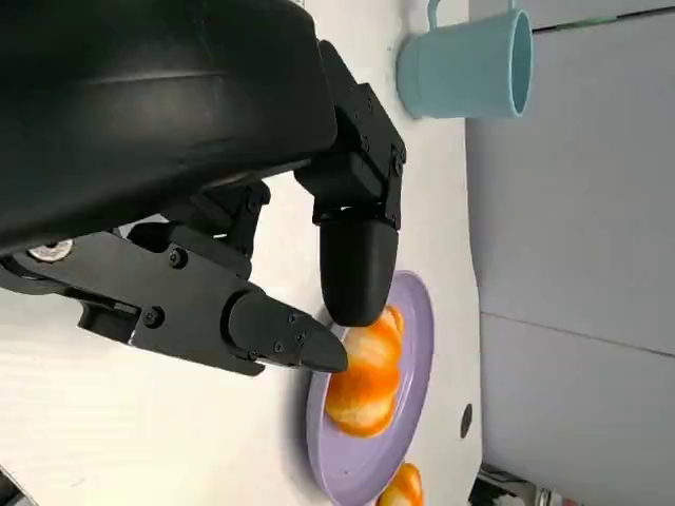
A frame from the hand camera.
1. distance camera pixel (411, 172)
Looking through the camera, pixel (411, 172) is about 39.4 centimeters away.
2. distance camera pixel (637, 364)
Looking through the camera, pixel (637, 364) is about 55.9 centimeters away.
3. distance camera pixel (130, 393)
Looking through the camera, pixel (130, 393) is about 18.5 centimeters away.
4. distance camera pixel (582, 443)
Looking through the camera, pixel (582, 443) is about 67.0 centimeters away.
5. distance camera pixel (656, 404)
Looking through the camera, pixel (656, 404) is about 56.8 centimeters away.
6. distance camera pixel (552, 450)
Looking through the camera, pixel (552, 450) is about 71.5 centimeters away.
